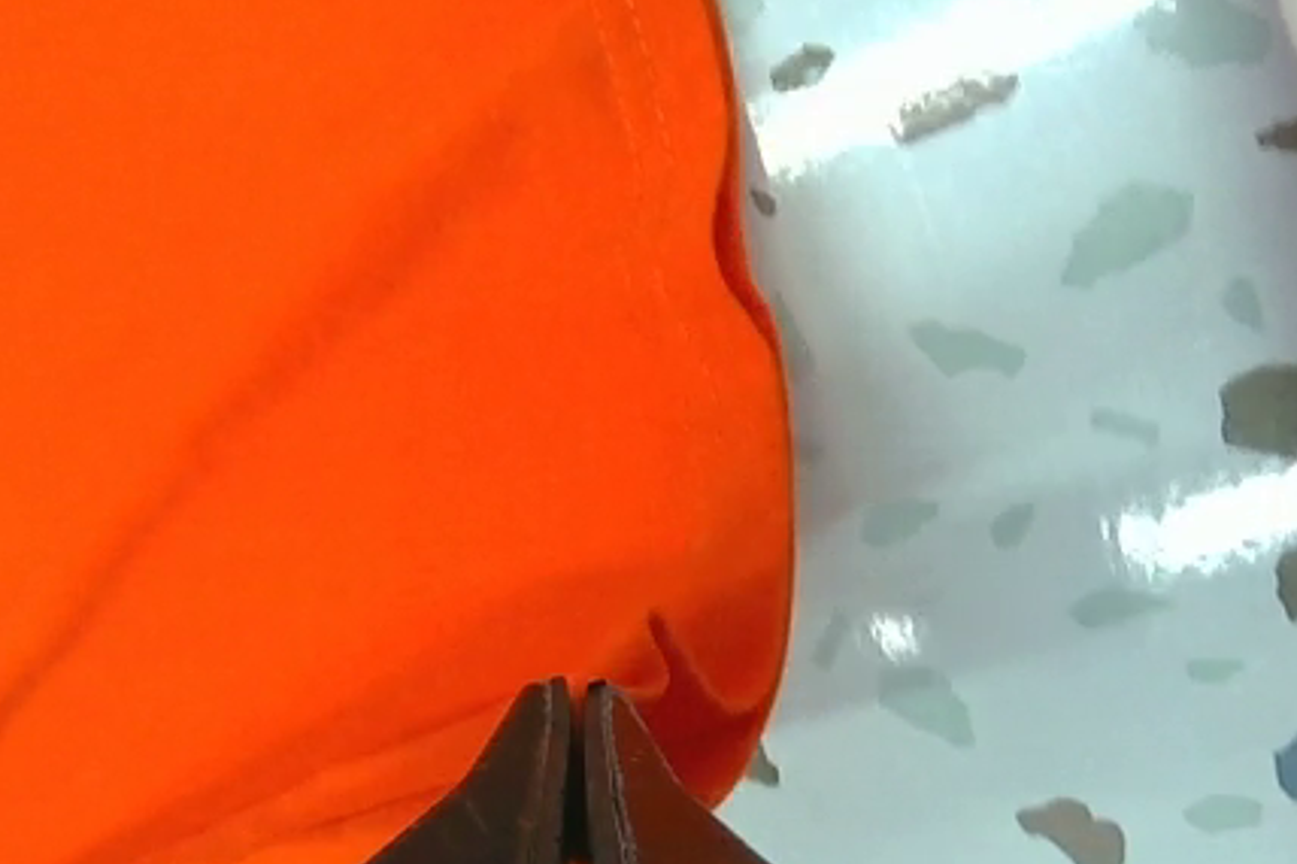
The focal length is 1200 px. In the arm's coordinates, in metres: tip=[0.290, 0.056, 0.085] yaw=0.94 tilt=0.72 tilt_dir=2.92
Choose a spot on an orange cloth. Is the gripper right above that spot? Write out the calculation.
Orange cloth: pixel (183, 331)
Going straight down, the gripper lands at: (709, 587)
Offset right in the picture ~ -0.108 m
Offset up in the picture ~ 0.043 m
Picture right, in the arm's axes = (cos(yaw), sin(yaw)) = (cos(0.94), sin(0.94)) = (0.590, 0.808)
Picture up, in the arm's axes = (-sin(yaw), cos(yaw)) = (-0.808, 0.590)
Move = offset right * picture right + offset up * picture up = -0.108 * (0.590, 0.808) + 0.043 * (-0.808, 0.590) = (-0.098, -0.062) m
Target = tip + move = (0.290, 0.056) + (-0.098, -0.062) = (0.192, -0.006) m
Distance to move = sqrt((-0.098)**2 + (-0.062)**2) = 0.116 m
Lined up (within 0.02 m)? 0.116 >= 0.02, so no
